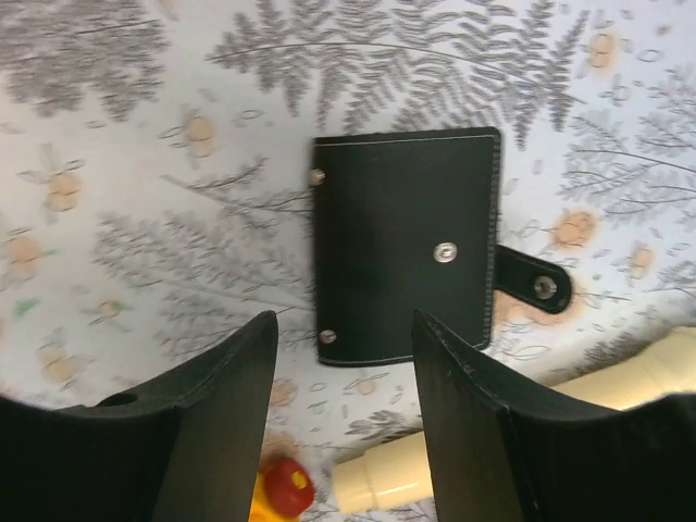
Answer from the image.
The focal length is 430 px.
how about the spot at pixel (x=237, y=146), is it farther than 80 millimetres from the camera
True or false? true
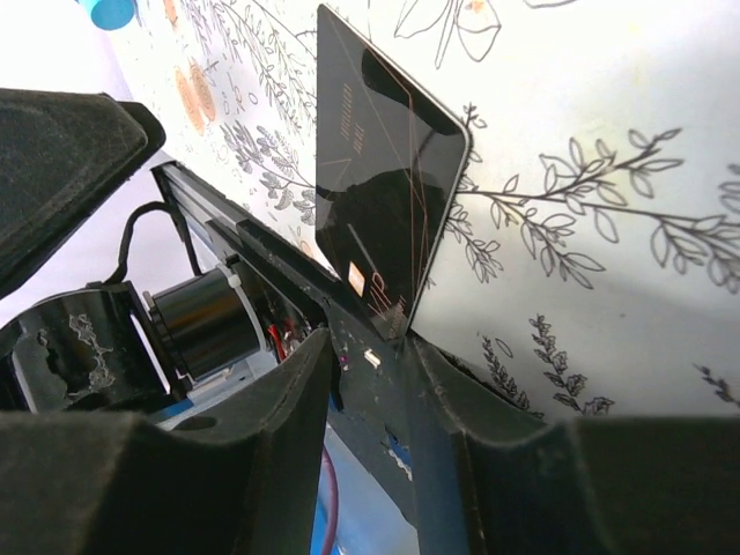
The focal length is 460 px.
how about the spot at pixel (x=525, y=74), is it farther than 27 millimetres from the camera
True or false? true
